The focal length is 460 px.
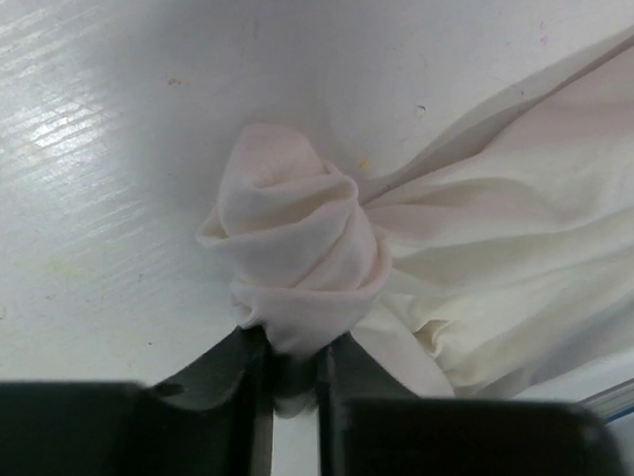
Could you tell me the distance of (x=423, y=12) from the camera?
0.106 m

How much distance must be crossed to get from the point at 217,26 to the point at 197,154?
3.2cm

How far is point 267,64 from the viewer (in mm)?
104

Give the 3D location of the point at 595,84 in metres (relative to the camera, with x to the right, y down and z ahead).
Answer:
(0.078, -0.043, 0.127)

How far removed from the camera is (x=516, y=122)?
13.1cm

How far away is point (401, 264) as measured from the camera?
150 mm

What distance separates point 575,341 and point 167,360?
206mm

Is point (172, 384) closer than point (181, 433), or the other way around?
point (181, 433)

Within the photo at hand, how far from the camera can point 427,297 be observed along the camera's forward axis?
0.562 feet

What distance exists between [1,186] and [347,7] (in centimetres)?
9.0

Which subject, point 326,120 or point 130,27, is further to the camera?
point 326,120

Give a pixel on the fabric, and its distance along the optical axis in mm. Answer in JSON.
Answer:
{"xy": [299, 245], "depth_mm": 110}

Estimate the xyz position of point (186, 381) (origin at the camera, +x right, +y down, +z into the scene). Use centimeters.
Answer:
(-2.3, 2.5, 7.8)

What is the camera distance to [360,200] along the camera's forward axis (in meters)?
0.141

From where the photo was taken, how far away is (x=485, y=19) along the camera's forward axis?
0.366ft

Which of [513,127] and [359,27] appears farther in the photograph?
[513,127]

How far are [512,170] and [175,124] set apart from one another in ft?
0.301

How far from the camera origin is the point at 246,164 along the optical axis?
0.111 metres
